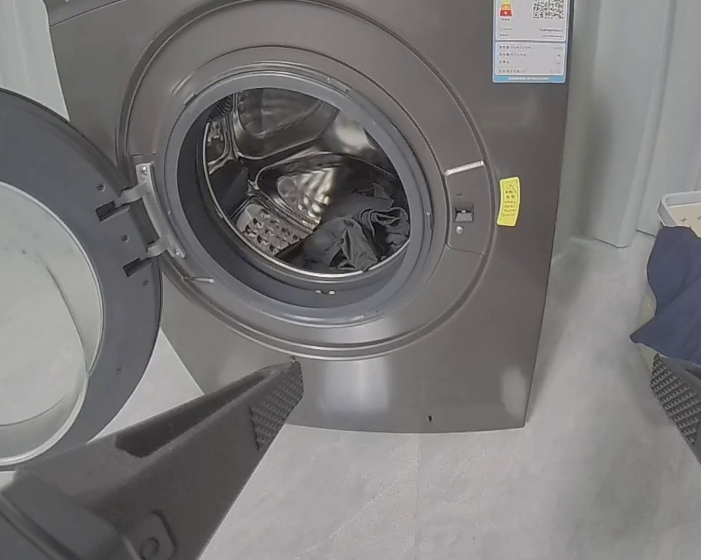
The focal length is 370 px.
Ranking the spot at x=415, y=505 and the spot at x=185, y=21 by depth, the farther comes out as the spot at x=415, y=505.
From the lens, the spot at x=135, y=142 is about 42.6 cm away.
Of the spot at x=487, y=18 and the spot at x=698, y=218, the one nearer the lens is the spot at x=487, y=18.
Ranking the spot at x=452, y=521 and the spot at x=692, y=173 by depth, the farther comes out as the spot at x=692, y=173.
